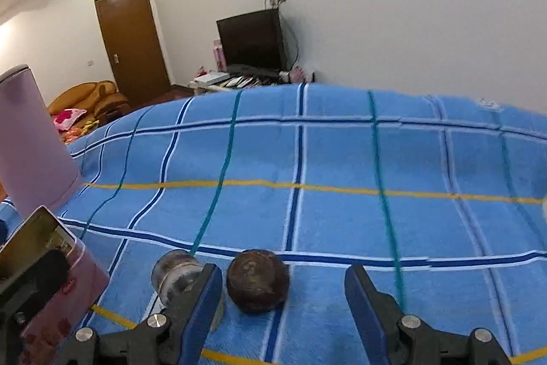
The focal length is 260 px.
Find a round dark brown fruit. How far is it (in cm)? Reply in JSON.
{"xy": [258, 278], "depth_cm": 15.0}
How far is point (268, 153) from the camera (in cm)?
26.9
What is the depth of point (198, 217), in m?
0.231
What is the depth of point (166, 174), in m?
0.278
